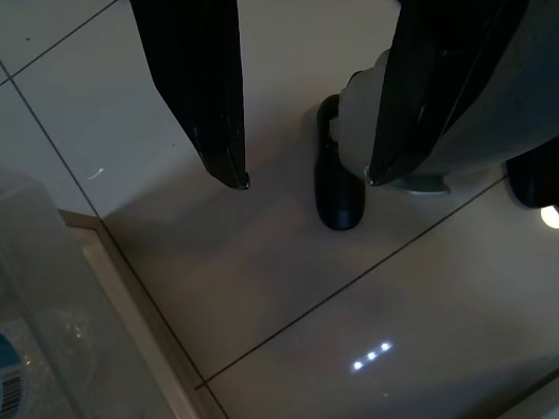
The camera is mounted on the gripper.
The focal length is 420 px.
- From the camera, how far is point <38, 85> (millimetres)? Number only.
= 666
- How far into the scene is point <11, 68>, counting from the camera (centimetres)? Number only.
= 66.8
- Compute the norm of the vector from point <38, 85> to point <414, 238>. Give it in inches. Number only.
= 25.1
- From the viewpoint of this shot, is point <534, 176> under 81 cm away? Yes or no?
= yes
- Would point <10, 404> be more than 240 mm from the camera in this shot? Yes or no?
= no
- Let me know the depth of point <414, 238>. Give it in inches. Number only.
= 24.7
